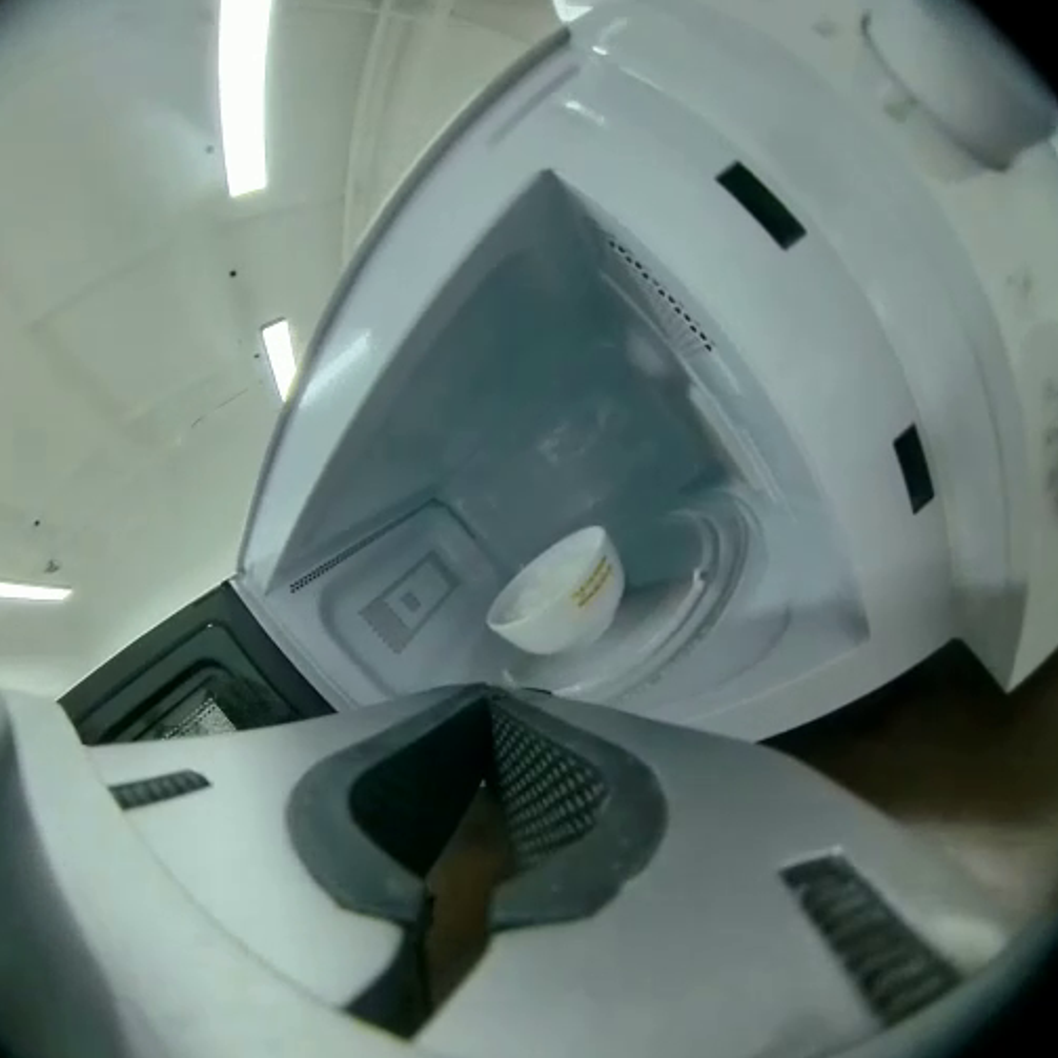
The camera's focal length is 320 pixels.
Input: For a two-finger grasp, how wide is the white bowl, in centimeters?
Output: 7.9 cm
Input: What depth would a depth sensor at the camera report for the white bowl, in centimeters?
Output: 16.7 cm
